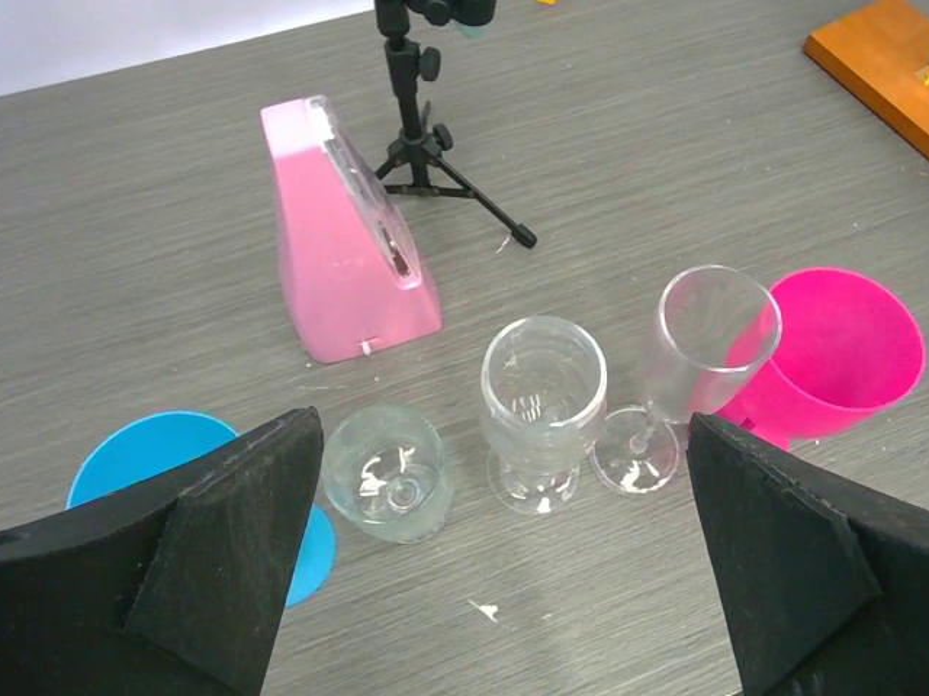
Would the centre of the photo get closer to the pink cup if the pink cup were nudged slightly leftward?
yes

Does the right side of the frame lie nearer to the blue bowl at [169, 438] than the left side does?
no

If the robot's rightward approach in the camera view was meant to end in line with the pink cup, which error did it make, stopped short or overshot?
stopped short

